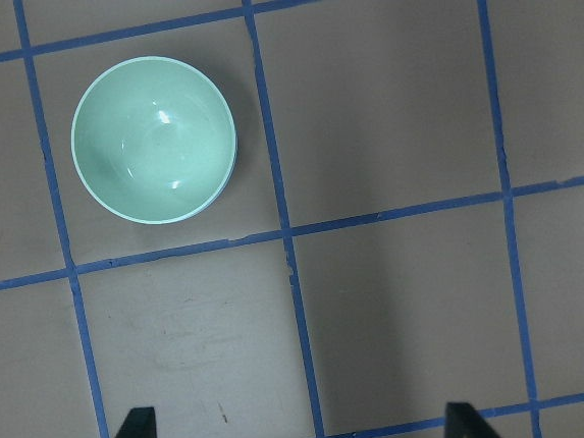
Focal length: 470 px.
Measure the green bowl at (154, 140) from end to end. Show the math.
Actual size ~ 15.2 cm
Edges: (153, 57), (153, 223)
Apparent size = 223 - 57 = 166 px
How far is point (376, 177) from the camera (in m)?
0.510
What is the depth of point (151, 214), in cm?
46.4
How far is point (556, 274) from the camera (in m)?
0.515
